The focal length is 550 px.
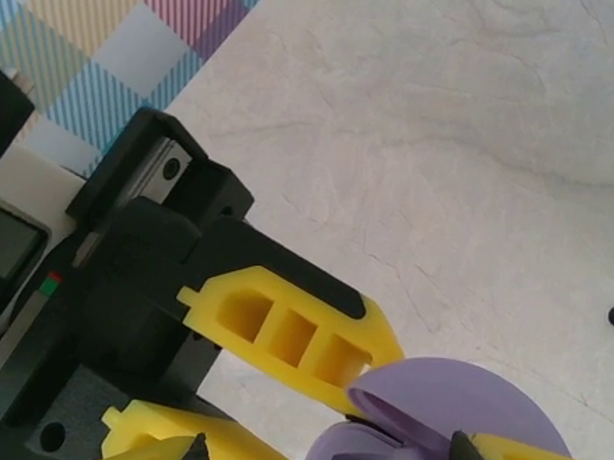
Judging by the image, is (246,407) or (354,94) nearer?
(246,407)

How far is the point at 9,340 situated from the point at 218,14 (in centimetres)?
65.1

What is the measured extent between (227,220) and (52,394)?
0.06 metres

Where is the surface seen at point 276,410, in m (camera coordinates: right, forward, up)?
(-0.025, 0.444, -0.148)

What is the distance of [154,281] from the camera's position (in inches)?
4.69

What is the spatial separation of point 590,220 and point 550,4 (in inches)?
7.78

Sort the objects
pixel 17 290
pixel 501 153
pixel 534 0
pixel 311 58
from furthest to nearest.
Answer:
pixel 311 58 → pixel 534 0 → pixel 501 153 → pixel 17 290

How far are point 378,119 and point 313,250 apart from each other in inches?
5.25

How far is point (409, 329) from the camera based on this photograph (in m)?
0.41

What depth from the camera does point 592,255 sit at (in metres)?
0.37

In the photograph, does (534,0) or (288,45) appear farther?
(288,45)

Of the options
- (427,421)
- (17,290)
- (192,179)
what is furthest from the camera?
(192,179)

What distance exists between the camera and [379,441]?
0.344ft

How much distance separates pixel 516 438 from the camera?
9.2cm

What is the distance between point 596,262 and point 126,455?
0.36m

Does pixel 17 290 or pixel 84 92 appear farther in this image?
pixel 84 92

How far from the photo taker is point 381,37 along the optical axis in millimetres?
538

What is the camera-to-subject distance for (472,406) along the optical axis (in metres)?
0.09

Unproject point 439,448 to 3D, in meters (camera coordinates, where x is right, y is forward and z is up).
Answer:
(0.025, 0.100, -0.041)

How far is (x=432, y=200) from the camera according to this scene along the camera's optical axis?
0.45 m

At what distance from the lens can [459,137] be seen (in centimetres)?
45.5

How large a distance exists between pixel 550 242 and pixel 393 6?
290 millimetres

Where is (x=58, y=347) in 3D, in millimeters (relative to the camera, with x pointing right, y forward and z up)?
(-54, 118, -25)
